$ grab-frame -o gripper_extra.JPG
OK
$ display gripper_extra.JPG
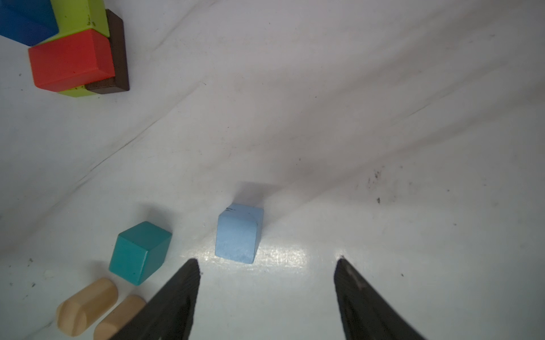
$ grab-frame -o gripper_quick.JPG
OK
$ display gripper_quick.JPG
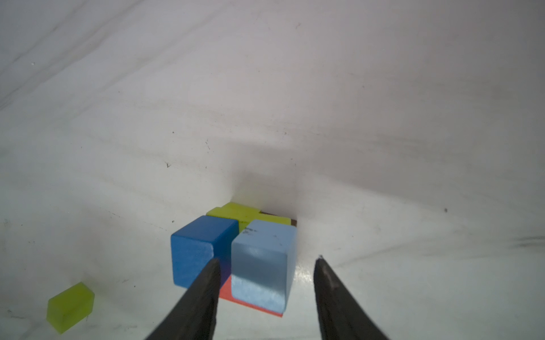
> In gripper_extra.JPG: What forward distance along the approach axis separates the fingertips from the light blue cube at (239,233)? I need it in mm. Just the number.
39
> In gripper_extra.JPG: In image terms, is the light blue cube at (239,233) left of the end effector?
yes
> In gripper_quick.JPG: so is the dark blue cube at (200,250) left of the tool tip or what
yes
